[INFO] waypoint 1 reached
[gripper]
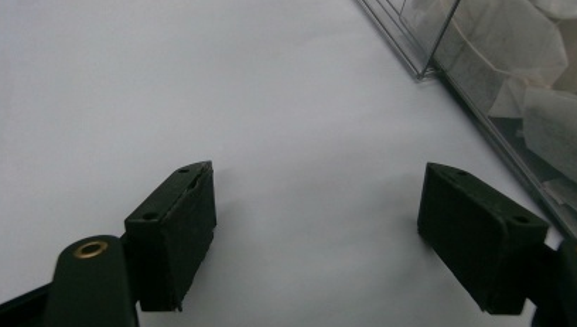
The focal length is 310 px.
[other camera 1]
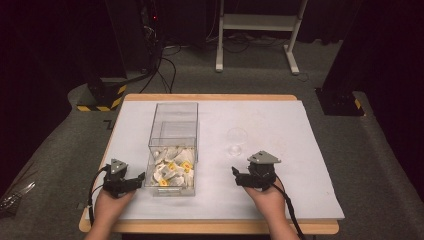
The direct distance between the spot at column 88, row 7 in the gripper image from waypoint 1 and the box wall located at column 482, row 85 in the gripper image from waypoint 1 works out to 202 mm.
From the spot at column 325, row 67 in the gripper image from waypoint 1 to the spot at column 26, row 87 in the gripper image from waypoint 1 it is 141 mm.
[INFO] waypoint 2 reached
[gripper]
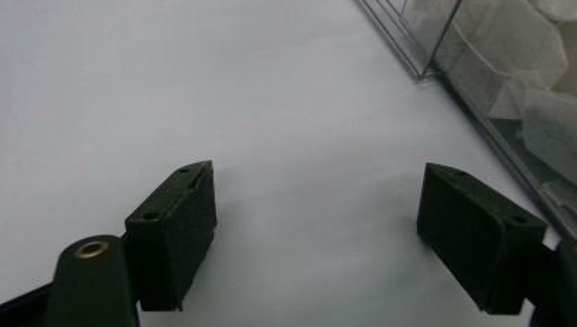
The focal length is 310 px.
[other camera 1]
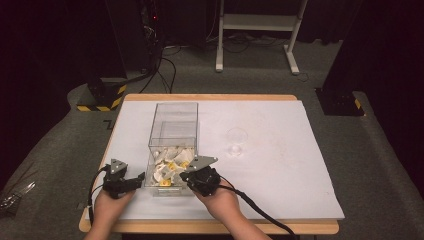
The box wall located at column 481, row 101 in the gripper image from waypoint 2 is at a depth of 118 mm.
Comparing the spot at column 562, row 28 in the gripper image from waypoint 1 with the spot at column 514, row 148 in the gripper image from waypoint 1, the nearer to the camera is the spot at column 562, row 28 in the gripper image from waypoint 1.
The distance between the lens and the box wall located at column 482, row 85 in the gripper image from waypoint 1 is 114 mm.
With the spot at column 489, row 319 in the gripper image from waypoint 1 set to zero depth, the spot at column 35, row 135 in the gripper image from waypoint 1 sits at 48 mm.
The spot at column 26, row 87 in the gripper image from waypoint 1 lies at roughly 142 mm from the camera.
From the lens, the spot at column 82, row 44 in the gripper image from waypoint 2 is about 154 mm away.
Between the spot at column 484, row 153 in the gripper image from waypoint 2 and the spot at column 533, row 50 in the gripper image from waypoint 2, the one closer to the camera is the spot at column 533, row 50 in the gripper image from waypoint 2.
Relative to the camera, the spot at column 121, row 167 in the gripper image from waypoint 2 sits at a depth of 119 mm.
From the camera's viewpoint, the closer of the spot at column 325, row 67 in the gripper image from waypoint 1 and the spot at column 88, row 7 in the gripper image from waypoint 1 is the spot at column 325, row 67 in the gripper image from waypoint 1.
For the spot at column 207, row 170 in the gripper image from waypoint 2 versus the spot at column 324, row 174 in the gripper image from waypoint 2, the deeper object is the spot at column 324, row 174 in the gripper image from waypoint 2.
